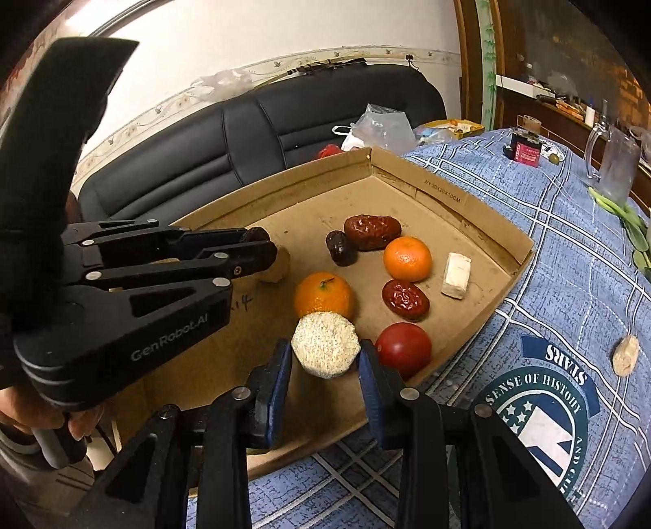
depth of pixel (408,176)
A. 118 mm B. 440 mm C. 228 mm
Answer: C
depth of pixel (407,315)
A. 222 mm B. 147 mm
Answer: B
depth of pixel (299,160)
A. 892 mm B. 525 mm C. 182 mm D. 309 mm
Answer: A
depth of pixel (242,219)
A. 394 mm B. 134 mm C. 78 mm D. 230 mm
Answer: D
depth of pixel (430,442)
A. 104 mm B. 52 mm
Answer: B
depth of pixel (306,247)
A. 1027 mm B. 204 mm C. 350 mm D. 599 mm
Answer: B
